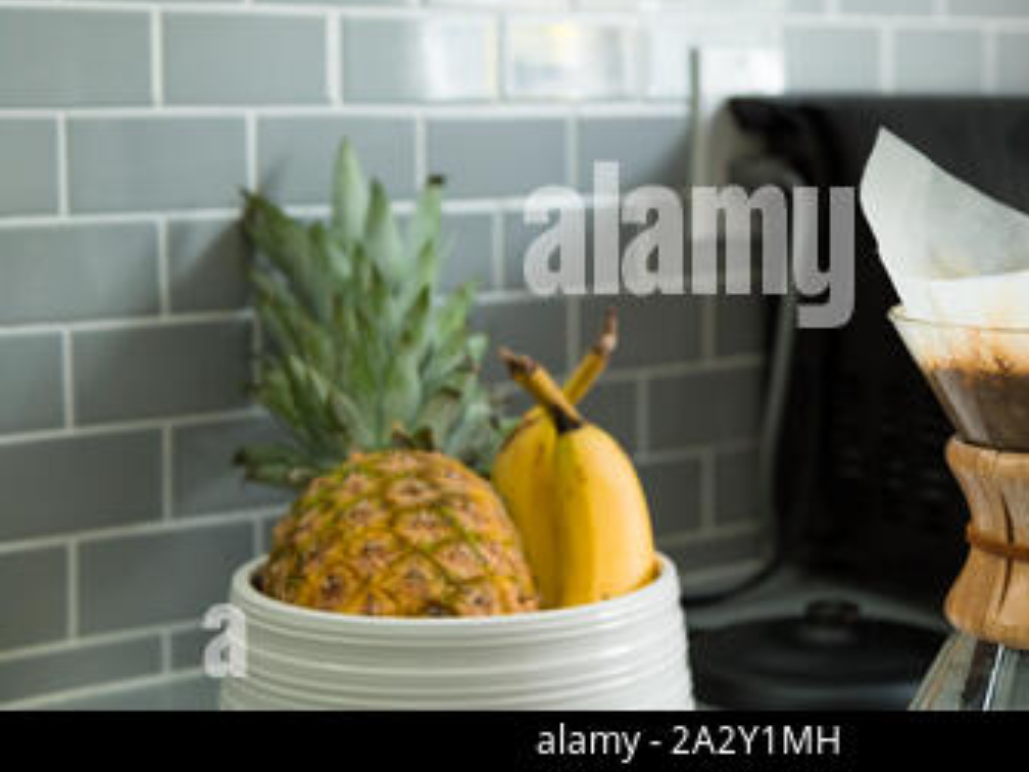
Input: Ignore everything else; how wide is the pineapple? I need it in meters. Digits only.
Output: 0.13
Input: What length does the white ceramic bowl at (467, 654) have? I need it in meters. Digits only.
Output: 0.20
